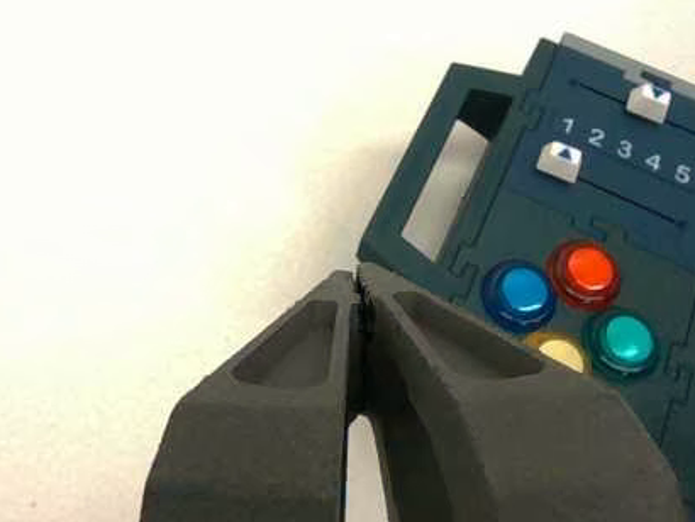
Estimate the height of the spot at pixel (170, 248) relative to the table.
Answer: 0.0 centimetres
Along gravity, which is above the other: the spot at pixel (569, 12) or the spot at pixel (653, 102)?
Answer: the spot at pixel (653, 102)
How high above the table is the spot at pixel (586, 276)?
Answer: 9.3 centimetres
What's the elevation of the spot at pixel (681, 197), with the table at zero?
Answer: 8.5 centimetres
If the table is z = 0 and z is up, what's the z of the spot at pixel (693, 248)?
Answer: 8.5 centimetres
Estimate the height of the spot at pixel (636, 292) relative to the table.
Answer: 8.5 centimetres
